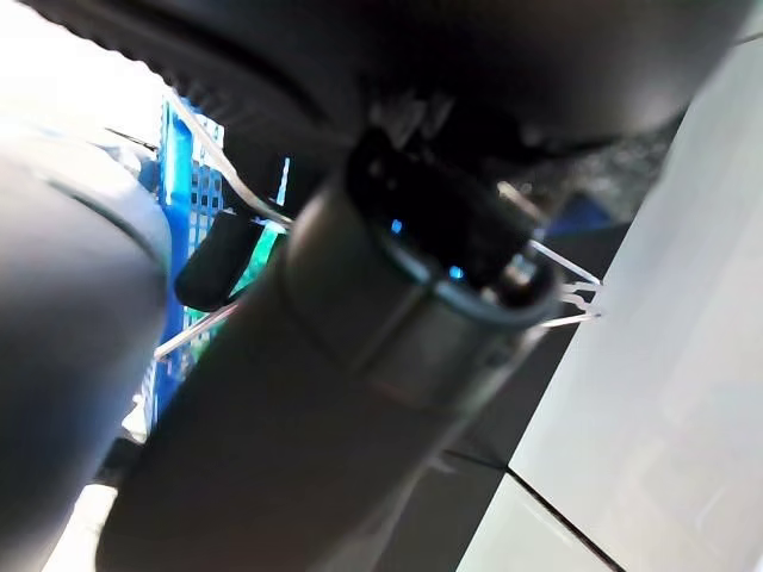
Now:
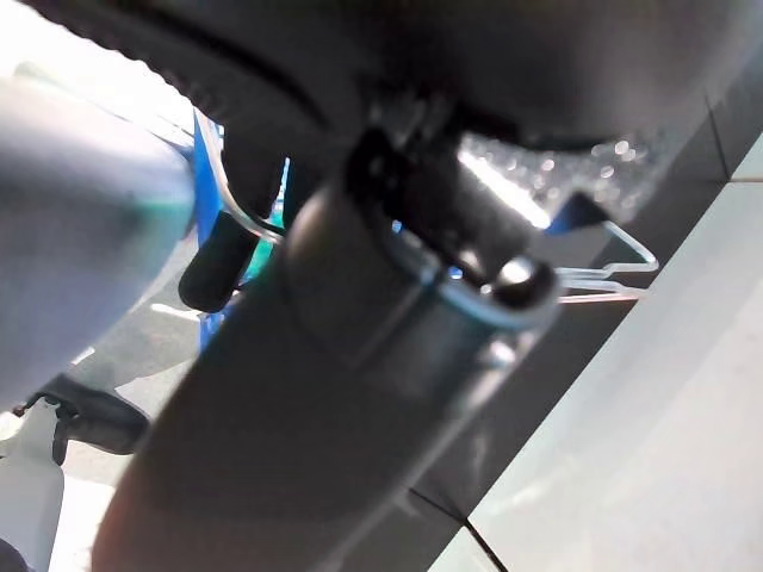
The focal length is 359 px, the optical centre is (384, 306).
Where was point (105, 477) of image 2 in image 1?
hidden
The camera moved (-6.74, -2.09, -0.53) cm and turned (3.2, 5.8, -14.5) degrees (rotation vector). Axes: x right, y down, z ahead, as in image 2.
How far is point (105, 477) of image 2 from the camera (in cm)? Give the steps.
Match in image 1: hidden, so can't triangulate
Depth ≈ 47.2 cm
